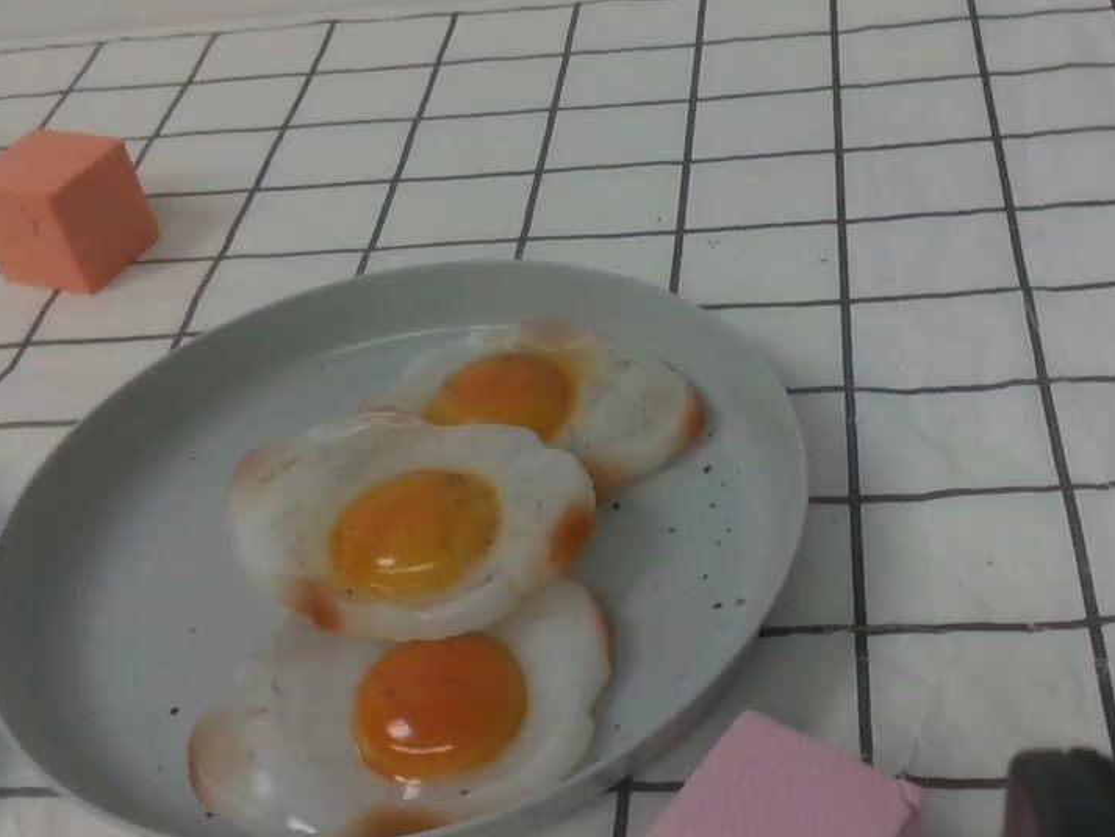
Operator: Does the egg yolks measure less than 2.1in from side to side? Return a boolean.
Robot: true
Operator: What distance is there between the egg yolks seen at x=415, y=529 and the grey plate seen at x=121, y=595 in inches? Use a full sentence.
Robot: The Euclidean distance from the egg yolks to the grey plate measures 3.0in.
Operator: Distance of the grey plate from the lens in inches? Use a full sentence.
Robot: The camera's distance to the grey plate comes out to 13.3in.
